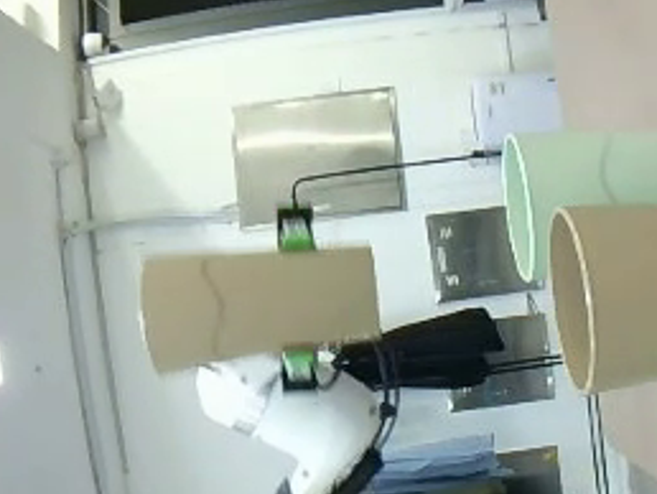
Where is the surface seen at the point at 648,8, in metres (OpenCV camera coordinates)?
(0.255, -0.204, 0.718)

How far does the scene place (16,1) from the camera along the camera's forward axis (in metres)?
4.407

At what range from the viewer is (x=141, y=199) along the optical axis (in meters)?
4.614

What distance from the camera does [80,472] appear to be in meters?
4.050

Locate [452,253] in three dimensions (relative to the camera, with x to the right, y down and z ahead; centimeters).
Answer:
(58.6, 2.7, 439.2)

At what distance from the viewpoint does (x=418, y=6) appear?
461.3 cm

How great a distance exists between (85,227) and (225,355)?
3971 mm

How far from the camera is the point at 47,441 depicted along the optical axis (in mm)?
3788

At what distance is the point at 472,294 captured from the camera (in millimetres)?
4357

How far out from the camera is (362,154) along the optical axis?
4.509 meters

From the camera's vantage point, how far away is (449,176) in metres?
4.445

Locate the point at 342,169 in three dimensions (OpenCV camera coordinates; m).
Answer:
(0.061, -0.380, 4.508)

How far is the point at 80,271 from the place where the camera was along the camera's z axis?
4.418 meters
